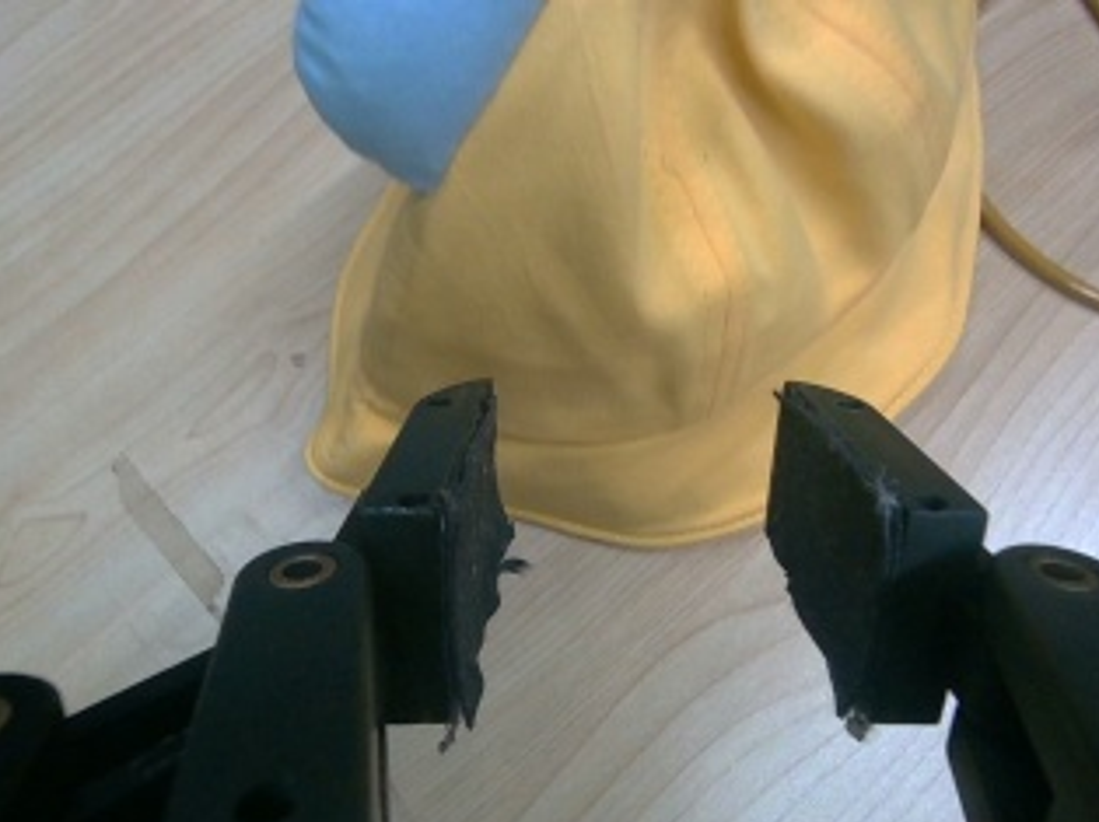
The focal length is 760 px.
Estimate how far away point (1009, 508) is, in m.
0.223
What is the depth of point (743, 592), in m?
0.218
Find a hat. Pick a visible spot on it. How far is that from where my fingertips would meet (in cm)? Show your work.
Where the fingertips would meet: at (631, 470), depth ~ 11.4 cm
Hat: at (687, 239), depth ~ 15.5 cm
Ahead = object depth - fingertip depth = 15.5 - 11.4 = 4.1 cm
Right of the fingertips ~ 1.5 cm
Down from the fingertips ~ -4.4 cm
Total distance = sqrt(ahead**2 + right**2 + down**2) = sqrt(4.1**2 + 1.5**2 + (-4.4)**2) = 6.2 cm
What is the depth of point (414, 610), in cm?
7.8
